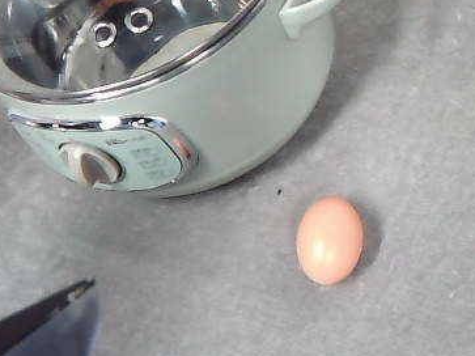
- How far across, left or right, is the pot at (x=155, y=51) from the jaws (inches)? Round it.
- 5 inches left
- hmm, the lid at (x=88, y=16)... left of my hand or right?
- left
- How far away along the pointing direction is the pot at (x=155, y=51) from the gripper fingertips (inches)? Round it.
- 15 inches
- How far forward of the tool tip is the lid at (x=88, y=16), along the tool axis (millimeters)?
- 375 millimeters
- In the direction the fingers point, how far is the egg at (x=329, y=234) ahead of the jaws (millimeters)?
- 219 millimeters
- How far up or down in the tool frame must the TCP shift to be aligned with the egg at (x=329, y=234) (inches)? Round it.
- 4 inches down
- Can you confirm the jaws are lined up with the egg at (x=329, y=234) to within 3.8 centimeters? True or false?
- false
